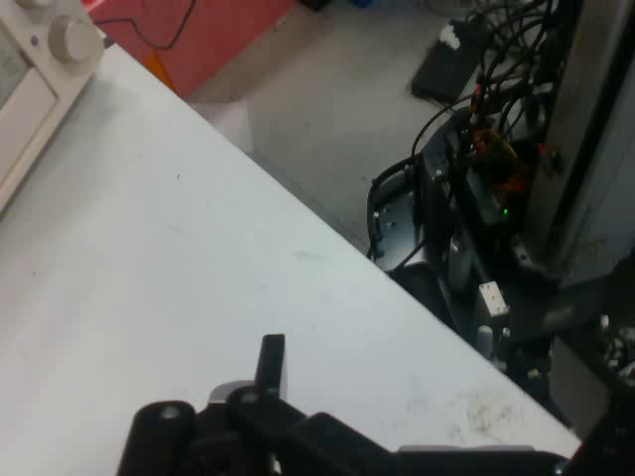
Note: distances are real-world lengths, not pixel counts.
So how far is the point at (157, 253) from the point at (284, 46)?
35.6 in
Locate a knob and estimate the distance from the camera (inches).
(71, 37), 21.0 in
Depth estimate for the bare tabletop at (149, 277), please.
19.2 in
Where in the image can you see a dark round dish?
No dark round dish visible
